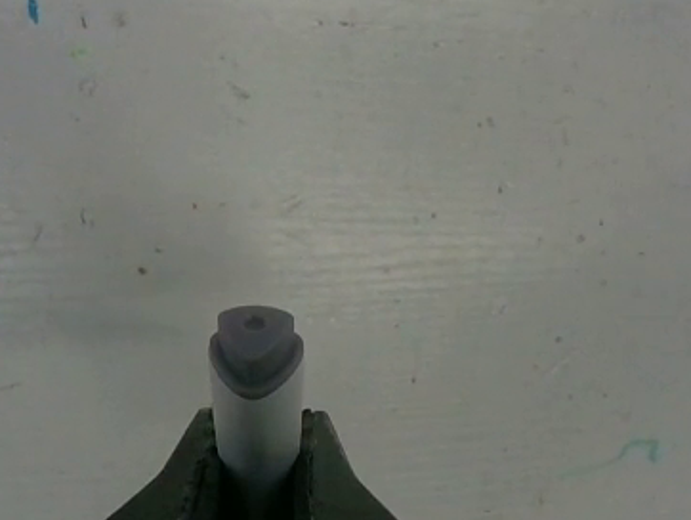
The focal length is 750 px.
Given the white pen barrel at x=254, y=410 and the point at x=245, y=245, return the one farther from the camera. the point at x=245, y=245
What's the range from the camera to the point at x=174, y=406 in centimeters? 19.6 centimeters
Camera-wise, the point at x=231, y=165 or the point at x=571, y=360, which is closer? the point at x=231, y=165
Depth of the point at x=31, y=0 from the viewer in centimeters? 15.9 centimeters
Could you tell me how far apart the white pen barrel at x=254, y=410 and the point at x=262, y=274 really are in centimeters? 9.0 centimeters
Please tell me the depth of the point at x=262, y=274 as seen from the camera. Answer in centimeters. 19.1 centimeters
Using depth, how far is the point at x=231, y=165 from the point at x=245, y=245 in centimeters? 2.0 centimeters
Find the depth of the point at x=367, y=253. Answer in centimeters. 19.6 centimeters
